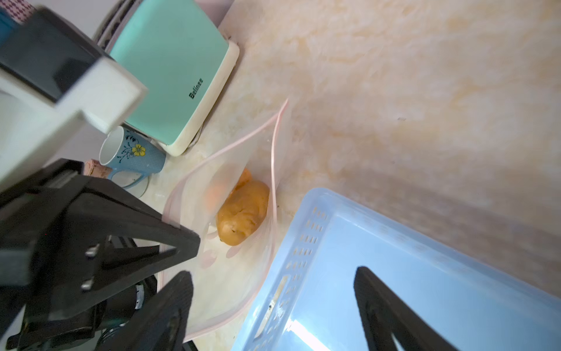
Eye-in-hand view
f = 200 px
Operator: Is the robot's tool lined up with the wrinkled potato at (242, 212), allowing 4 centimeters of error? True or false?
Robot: False
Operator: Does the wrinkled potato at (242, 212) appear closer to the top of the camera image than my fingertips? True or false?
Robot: True
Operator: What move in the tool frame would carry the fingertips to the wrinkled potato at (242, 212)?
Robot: Left 4.0 centimeters, down 6.8 centimeters, forward 13.5 centimeters
